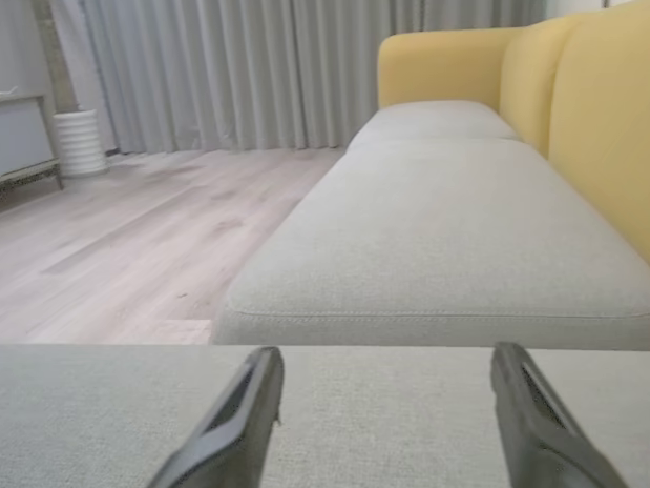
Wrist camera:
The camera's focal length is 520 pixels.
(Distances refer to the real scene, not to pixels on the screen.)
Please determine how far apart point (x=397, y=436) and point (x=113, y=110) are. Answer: 428 centimeters
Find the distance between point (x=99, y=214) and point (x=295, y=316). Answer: 218 centimeters
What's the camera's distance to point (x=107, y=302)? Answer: 152 centimeters
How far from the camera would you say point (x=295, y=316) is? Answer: 58 centimeters
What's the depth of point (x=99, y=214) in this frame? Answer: 251 centimeters
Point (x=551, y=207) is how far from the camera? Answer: 79 centimeters
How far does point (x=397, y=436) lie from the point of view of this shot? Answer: 29 centimeters
